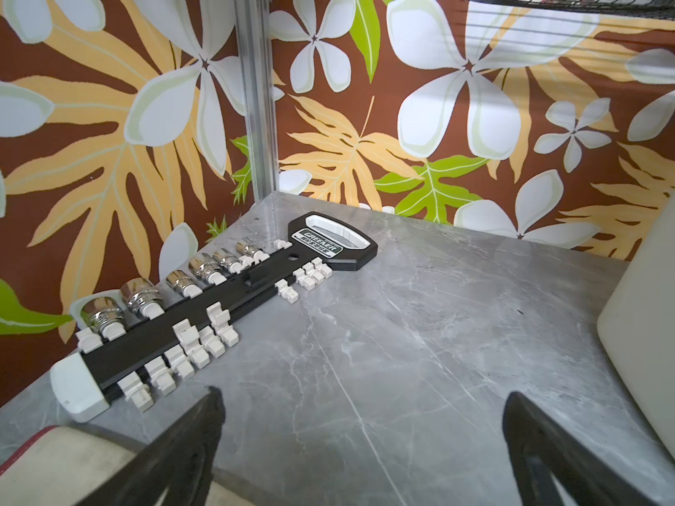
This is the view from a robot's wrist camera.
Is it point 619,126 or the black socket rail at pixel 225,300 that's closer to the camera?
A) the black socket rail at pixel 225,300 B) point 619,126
A

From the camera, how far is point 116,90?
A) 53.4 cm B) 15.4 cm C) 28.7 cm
C

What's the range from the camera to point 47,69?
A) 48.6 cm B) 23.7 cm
B

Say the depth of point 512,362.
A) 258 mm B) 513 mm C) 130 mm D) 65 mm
A

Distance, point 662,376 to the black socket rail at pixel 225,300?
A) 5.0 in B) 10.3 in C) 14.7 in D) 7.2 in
C

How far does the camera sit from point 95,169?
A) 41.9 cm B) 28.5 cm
B

